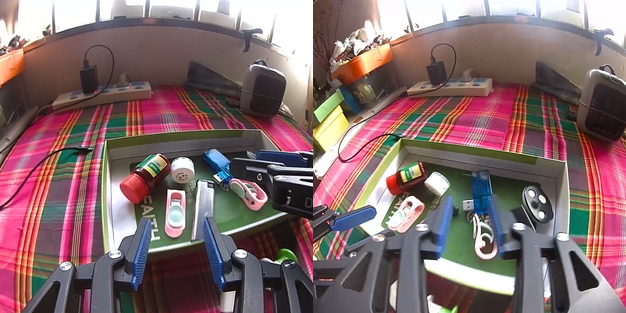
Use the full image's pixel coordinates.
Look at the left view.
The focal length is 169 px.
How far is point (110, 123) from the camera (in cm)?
28.5
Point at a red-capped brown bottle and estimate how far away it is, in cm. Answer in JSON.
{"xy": [146, 177], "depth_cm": 16.9}
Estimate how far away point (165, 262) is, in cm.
14.1
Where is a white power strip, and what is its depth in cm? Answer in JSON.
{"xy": [105, 97], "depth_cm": 34.1}
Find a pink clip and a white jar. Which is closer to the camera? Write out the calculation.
Pink clip: at (176, 212), depth ≈ 15.2 cm
White jar: at (182, 170), depth ≈ 18.8 cm
Compare the depths: 15.2 < 18.8
Closer: pink clip
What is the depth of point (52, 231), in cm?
14.4
